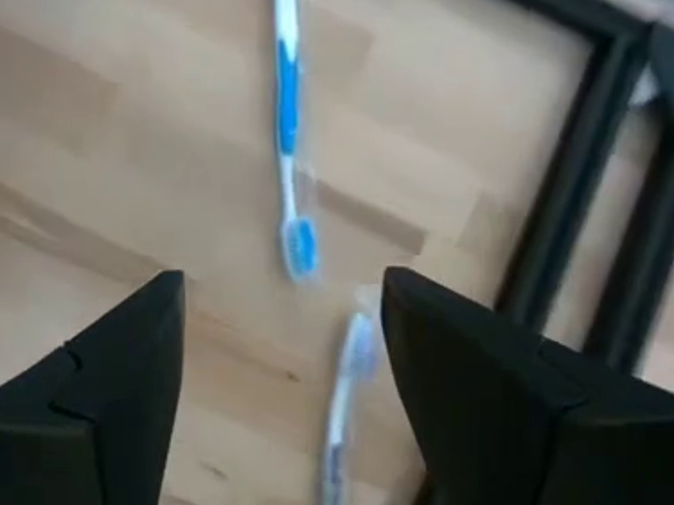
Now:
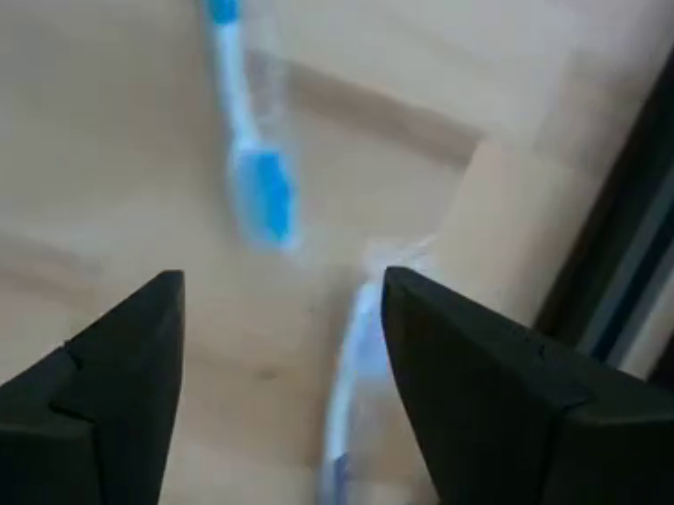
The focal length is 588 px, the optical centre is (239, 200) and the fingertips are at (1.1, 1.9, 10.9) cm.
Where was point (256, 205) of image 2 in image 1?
[296, 254]
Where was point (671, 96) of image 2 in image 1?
[536, 222]
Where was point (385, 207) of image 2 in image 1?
[370, 267]
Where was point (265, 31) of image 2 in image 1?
[307, 165]
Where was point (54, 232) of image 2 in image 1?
[177, 261]
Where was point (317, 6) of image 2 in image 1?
[335, 154]
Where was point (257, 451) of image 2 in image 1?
[280, 438]
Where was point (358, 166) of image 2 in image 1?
[355, 241]
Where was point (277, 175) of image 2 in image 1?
[309, 234]
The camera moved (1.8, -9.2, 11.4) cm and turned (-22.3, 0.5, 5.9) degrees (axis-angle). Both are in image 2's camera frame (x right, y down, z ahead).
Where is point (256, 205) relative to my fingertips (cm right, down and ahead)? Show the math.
Same point in image 1: (296, 254)
Lens distortion: small
Without the rotation = (296, 254) rotated by (22.3, -0.5, -5.9) degrees = (286, 14)
Parallax in y = 14 - 205 = -191 px
Pixels from centre = 14 - 200 = -186 px
Depth = (focal length · move down - pixels from centre · move ahead) / parallax = (588 · (-9.2) - (-186) · 11.4) / (-191) = (-5409.6 - (-2120.4)) / (-191) = -3289.2 / (-191) = 17.2 cm
Right of the camera = (x - centre x) · depth / focal length = (256 - 239) · 17.2 / 588 = 0.5 cm
Down from the camera = (y - centre y) · depth / focal length = (205 - 200) · 17.2 / 588 = 0.1 cm
From the fingertips = (right, down, depth) - fingertips = (0.5, 0.1, 17.2) - (1.1, 1.9, 10.9) = (-0.6, -1.8, 6.3) cm
Between the fingers? no
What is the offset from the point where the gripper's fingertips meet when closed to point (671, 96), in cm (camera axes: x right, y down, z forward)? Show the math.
Same point in image 1: (536, 222)
Lens distortion: small
Without the rotation = (536, 222) rotated by (22.3, -0.5, -5.9) degrees = (540, -49)
Parallax in y = -49 - 96 = -145 px
Pixels from centre = -49 - 200 = -249 px
Depth = (focal length · move down - pixels from centre · move ahead) / parallax = (588 · (-9.2) - (-249) · 11.4) / (-145) = (-5409.6 - (-2838.6)) / (-145) = -2571 / (-145) = 17.7 cm
Right of the camera ≈ 13.2 cm
Down from the camera ≈ -3.2 cm
From the fingertips = (right, down, depth) - fingertips = (13.2, -3.2, 17.7) - (1.1, 1.9, 10.9) = (12.1, -5.1, 6.8) cm
Between the fingers? no
